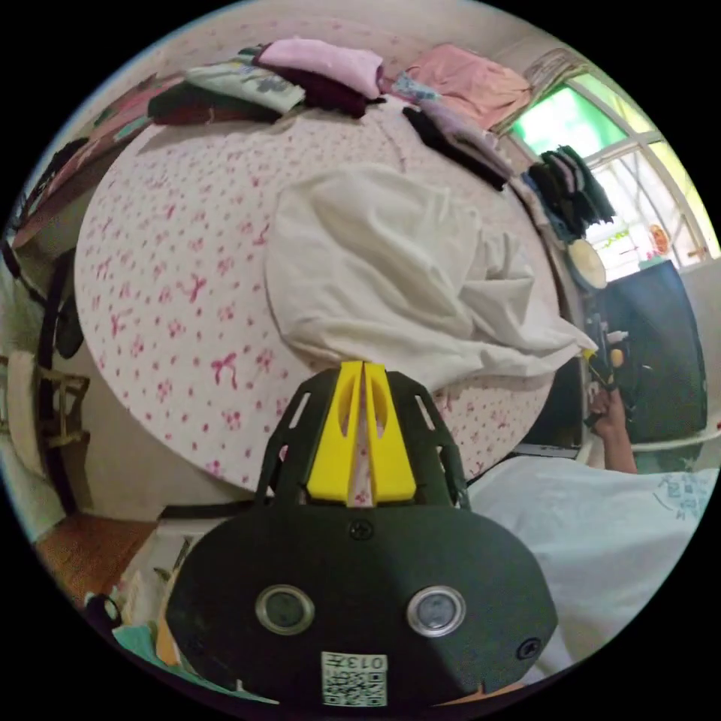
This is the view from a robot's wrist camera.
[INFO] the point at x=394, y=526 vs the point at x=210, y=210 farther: the point at x=210, y=210
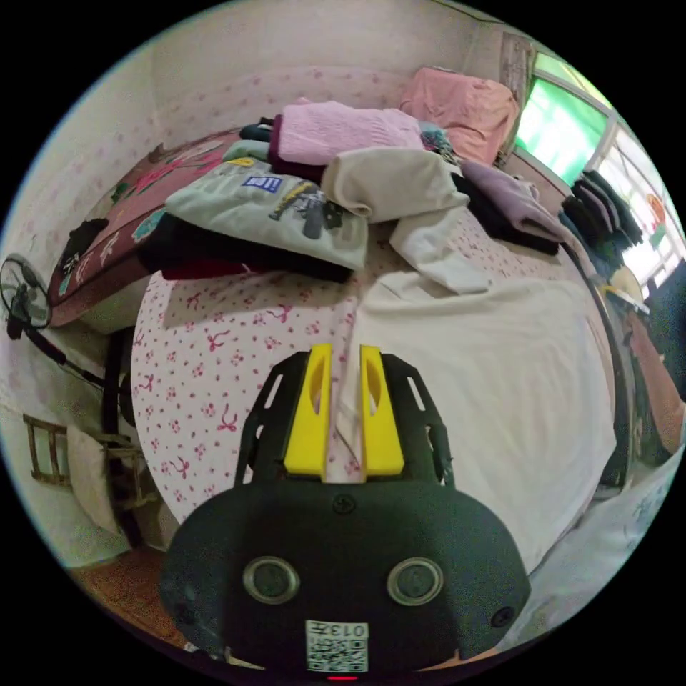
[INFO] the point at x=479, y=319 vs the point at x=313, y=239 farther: the point at x=479, y=319
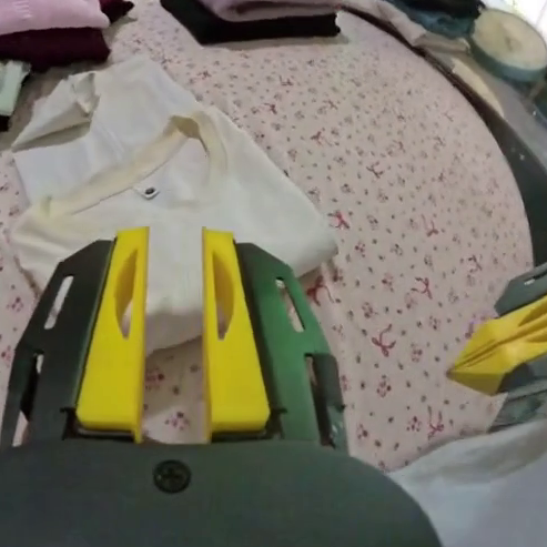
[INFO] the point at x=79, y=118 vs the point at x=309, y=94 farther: the point at x=309, y=94
